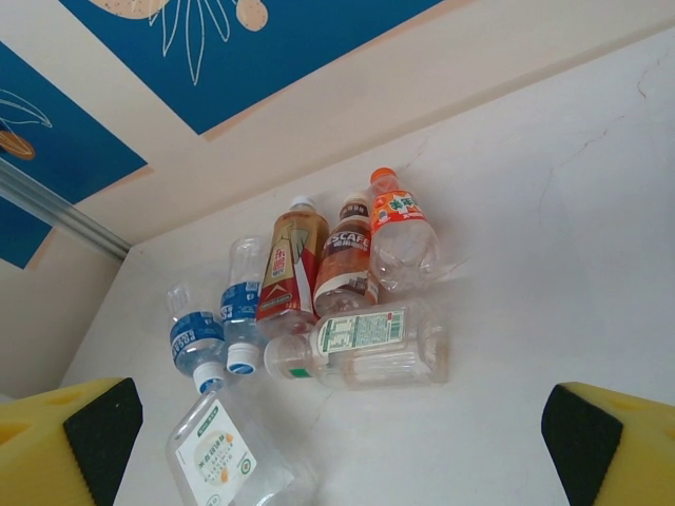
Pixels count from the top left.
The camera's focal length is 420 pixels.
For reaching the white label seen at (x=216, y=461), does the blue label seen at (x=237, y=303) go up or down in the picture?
down
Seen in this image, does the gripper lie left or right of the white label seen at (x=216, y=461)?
right
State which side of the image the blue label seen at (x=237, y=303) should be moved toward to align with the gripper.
right
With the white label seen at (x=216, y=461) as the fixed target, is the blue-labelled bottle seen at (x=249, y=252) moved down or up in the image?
down
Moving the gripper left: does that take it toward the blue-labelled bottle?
yes
